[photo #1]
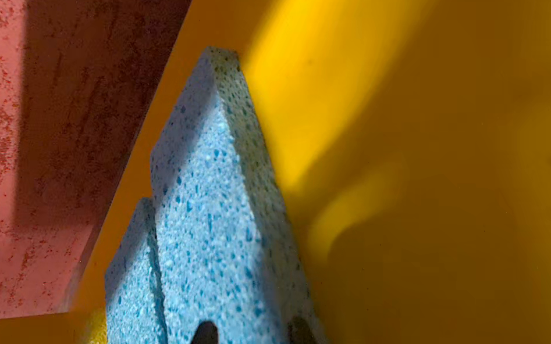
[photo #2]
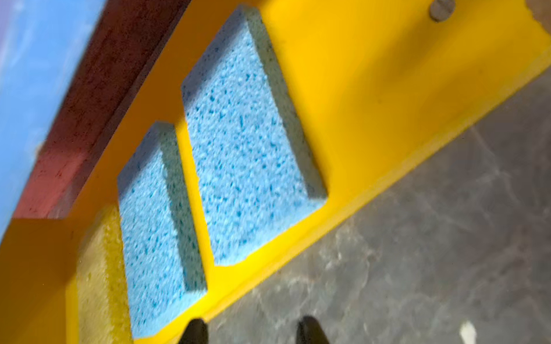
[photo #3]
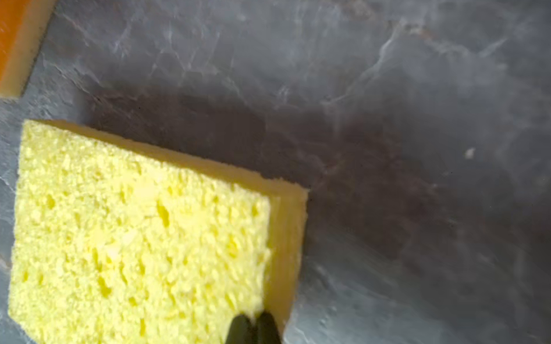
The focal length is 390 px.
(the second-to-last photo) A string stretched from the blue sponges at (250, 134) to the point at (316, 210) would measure 50 mm.
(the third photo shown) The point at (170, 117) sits 168 mm from the camera.
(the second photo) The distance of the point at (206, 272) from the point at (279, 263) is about 56 mm.
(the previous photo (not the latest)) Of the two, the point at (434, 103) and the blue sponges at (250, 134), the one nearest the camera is the point at (434, 103).
